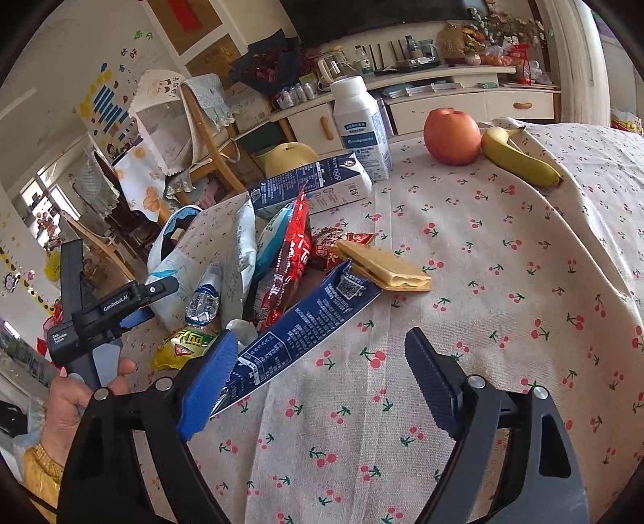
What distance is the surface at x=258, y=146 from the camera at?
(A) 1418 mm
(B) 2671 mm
A
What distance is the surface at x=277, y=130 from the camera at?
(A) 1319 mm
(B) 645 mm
A
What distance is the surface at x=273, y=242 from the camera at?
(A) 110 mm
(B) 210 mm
B
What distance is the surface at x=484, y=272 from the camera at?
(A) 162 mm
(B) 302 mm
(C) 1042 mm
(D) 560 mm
A
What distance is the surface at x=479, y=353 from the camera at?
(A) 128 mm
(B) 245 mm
A
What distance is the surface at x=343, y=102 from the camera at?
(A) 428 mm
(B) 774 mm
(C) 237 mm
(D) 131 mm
C
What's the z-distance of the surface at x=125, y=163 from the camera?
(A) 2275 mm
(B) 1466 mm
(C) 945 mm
C
